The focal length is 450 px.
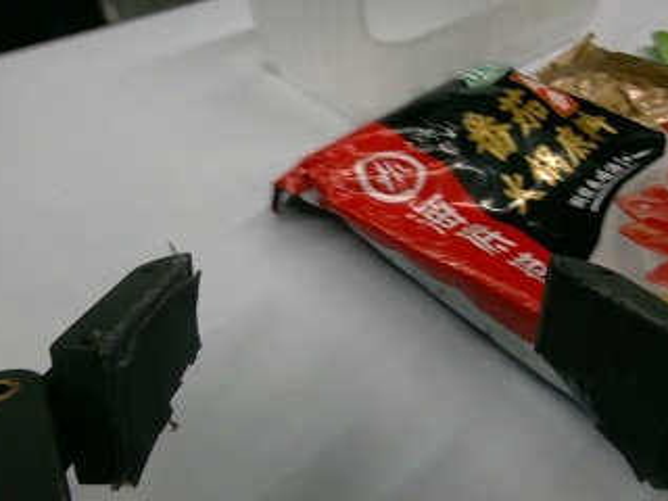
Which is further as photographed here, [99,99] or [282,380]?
[99,99]

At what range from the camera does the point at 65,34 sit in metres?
1.194

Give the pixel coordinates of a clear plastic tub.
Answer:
(408, 42)

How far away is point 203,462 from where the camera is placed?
13.5cm

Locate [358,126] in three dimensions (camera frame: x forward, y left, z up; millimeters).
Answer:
(260, -14, 71)

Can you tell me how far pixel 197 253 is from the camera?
194 millimetres

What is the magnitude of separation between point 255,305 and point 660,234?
14.7 centimetres

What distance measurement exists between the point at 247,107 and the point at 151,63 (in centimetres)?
10.3

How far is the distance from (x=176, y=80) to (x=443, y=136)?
8.00 inches

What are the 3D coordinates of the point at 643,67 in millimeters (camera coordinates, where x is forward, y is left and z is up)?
(246, -168, 99)

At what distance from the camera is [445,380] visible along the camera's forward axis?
15.0cm

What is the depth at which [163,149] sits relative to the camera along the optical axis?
9.84 inches

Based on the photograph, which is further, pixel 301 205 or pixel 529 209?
pixel 301 205

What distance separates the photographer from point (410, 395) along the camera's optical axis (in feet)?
0.482

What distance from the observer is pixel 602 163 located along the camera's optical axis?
7.77 inches

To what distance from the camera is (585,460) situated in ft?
0.430

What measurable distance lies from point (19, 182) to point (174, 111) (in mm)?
94
